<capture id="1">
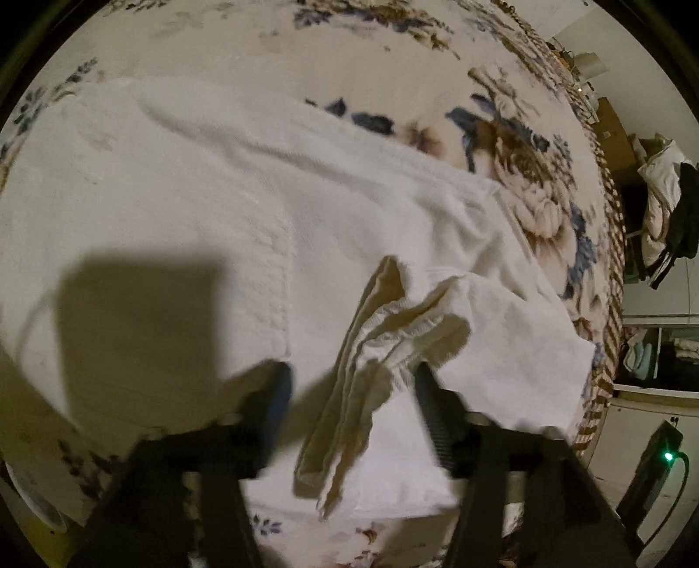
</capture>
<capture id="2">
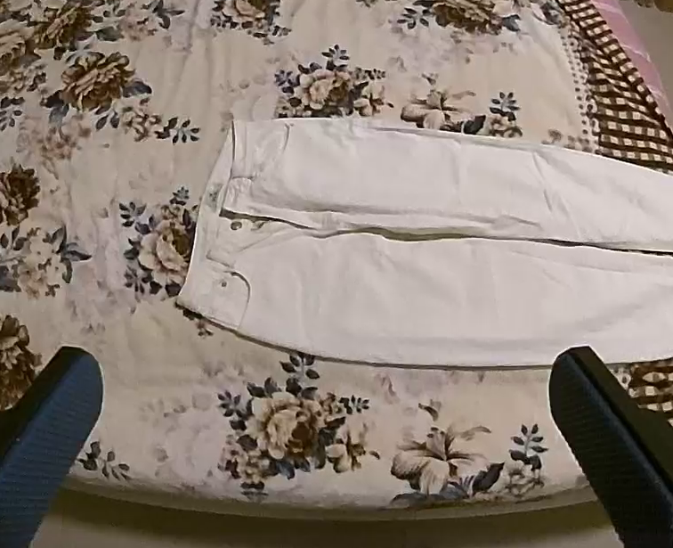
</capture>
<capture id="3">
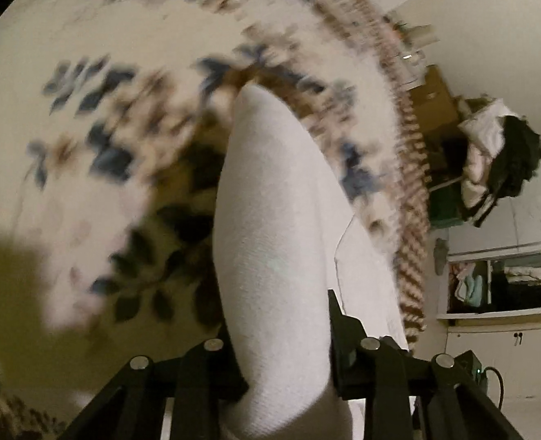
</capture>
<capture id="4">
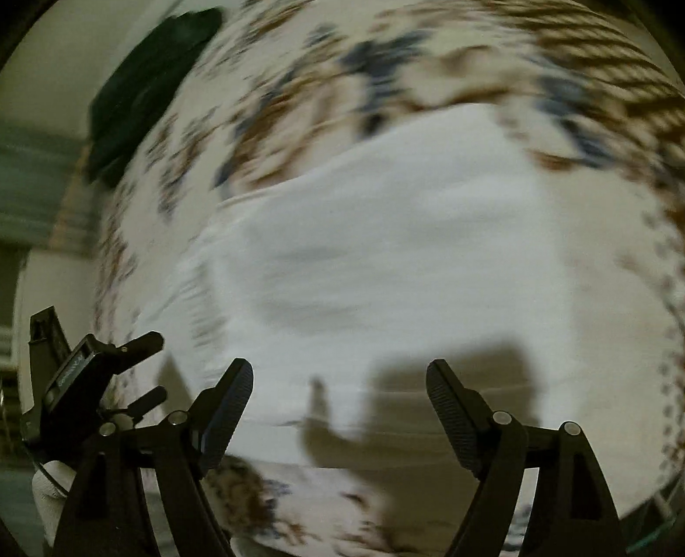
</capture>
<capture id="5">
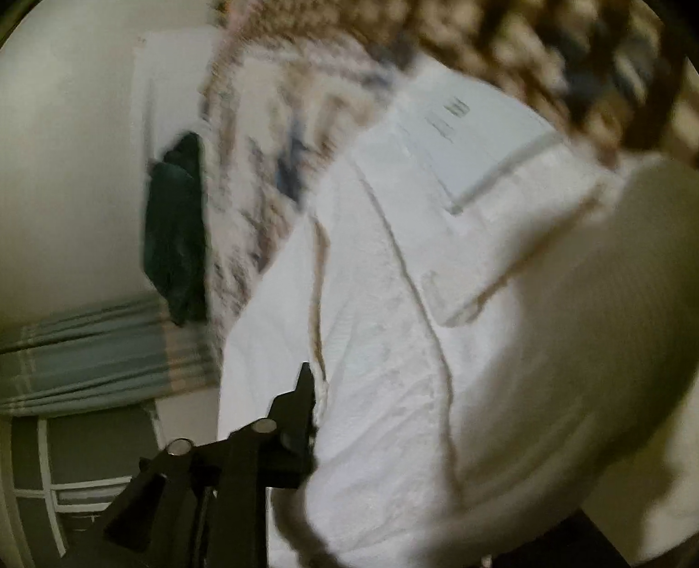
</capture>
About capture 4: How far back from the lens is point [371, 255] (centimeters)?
17.2 cm
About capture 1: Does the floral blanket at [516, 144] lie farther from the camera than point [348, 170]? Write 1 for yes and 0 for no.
1
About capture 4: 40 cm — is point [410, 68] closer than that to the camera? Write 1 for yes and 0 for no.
1
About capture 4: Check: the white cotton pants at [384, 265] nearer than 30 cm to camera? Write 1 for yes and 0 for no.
1
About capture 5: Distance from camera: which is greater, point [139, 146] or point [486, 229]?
Point [139, 146]
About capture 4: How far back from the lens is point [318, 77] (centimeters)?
25.3 cm
